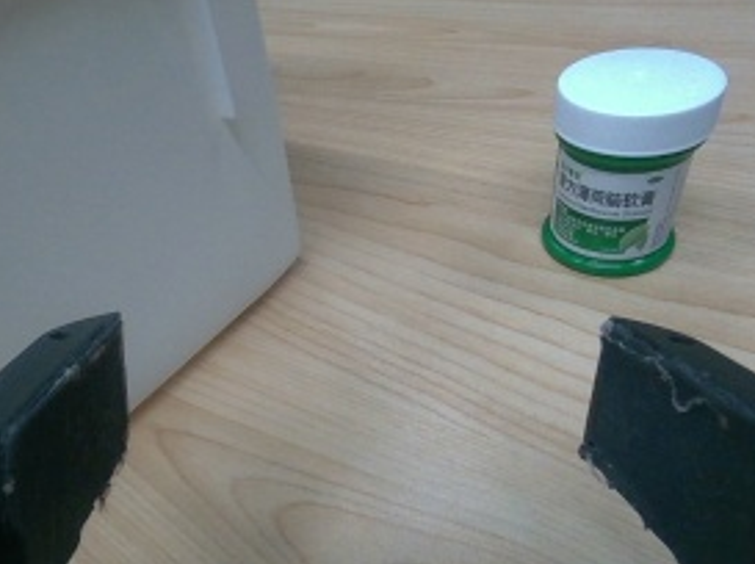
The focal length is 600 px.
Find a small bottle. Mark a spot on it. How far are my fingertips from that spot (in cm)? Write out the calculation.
Where the fingertips would meet: at (345, 358), depth ≈ 11.2 cm
Small bottle: at (637, 98), depth ≈ 15.5 cm
Ahead = object depth - fingertip depth = 15.5 - 11.2 = 4.3 cm
Right of the fingertips ≈ 7.9 cm
Down from the fingertips ≈ -6.5 cm
Straight-line distance = √(ahead² + right² + down²) = √(4.3² + 7.9² + (-6.5)²) = 11.1 cm
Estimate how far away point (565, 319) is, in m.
0.18
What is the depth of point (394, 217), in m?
0.23
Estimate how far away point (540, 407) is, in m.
0.16
